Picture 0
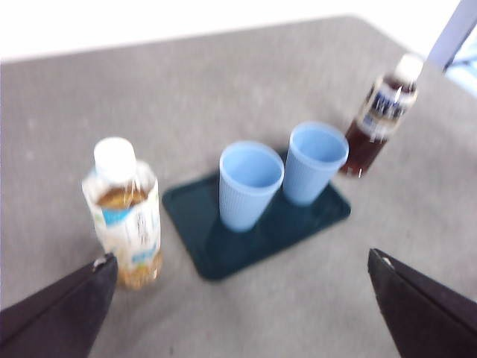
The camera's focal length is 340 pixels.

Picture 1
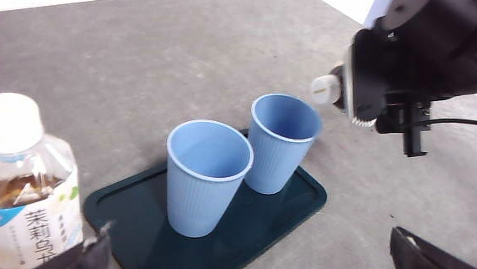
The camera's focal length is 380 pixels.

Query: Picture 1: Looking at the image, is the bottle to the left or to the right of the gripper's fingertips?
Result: left
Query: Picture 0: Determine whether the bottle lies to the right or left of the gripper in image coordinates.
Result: left
